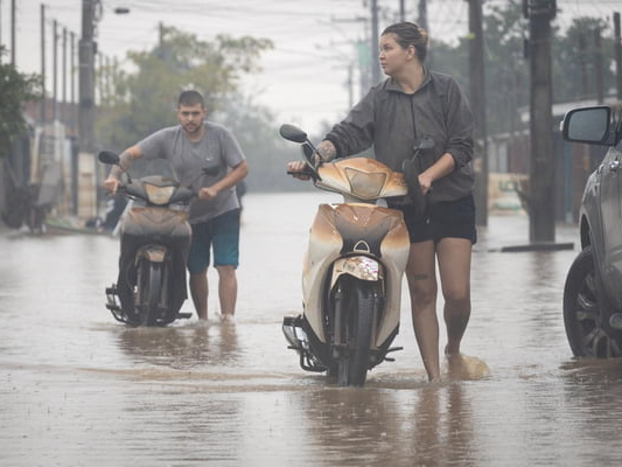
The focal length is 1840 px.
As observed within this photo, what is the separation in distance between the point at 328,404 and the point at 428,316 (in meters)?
1.21

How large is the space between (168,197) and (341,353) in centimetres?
426

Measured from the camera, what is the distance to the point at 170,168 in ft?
43.9

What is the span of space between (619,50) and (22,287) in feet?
74.6

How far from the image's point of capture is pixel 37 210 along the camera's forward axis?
1502 inches

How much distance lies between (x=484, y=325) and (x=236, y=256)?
6.05 feet

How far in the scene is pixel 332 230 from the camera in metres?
8.77

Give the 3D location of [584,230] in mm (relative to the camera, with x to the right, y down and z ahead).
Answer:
(1499, -16, 10128)

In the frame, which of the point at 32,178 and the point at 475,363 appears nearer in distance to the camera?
the point at 475,363

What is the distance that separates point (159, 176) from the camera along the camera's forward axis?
13.0 meters

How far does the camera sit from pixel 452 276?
929cm

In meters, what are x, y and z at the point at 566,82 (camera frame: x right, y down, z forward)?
(10.75, -6.36, 77.58)

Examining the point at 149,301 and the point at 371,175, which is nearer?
the point at 371,175

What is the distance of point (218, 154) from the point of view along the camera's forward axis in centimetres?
1304

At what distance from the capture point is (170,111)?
237 feet

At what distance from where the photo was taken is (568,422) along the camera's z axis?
24.7 ft

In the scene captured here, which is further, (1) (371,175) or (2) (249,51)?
(2) (249,51)

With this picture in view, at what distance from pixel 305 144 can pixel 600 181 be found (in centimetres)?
168

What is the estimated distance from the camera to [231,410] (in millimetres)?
8060

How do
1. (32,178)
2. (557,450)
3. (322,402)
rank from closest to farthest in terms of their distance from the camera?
1. (557,450)
2. (322,402)
3. (32,178)

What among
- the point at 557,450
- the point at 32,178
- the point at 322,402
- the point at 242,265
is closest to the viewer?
the point at 557,450

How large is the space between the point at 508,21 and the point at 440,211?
233 feet

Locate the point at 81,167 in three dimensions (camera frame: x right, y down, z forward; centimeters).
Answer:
(-586, -168, 4690)
